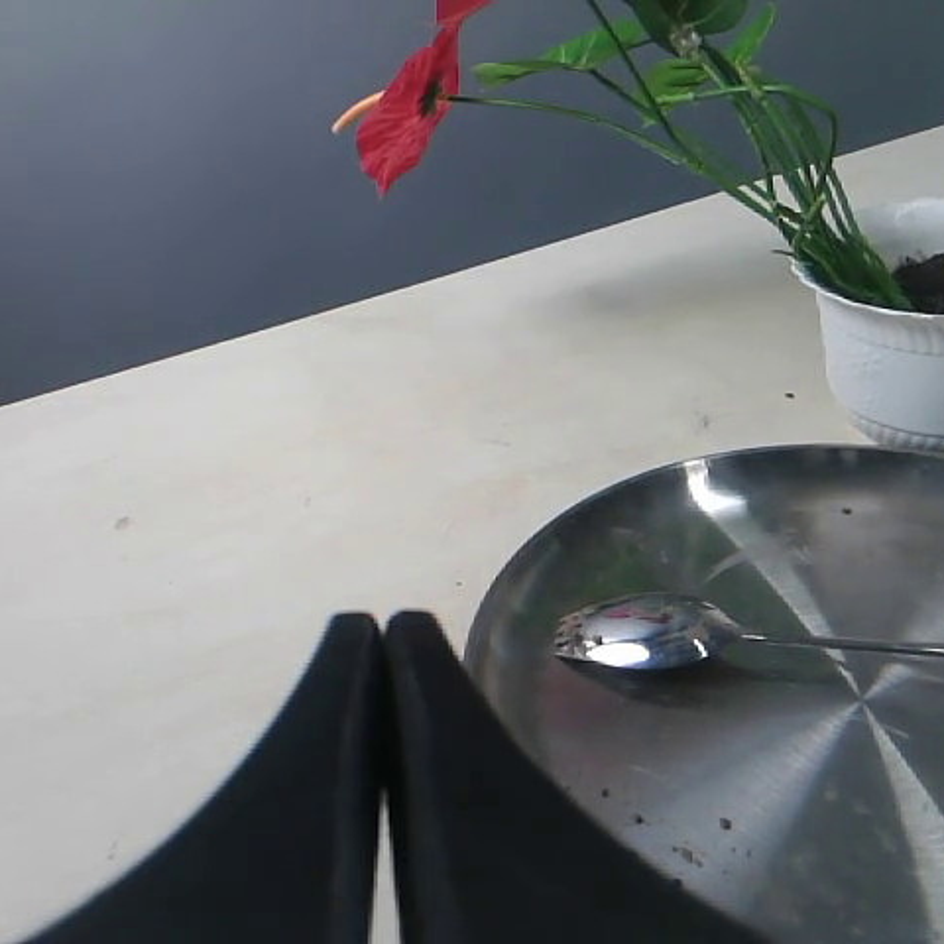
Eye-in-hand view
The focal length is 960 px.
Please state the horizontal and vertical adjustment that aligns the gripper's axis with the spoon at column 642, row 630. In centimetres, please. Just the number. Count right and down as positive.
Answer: (+9.9, +12.5)
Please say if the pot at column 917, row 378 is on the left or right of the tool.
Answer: right
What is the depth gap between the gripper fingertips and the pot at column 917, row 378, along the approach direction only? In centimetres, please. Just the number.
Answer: 30.0
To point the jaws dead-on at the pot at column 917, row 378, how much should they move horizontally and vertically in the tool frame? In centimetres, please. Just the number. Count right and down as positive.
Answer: (+23.4, +5.6)
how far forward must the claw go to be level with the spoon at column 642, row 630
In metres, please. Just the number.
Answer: 0.211
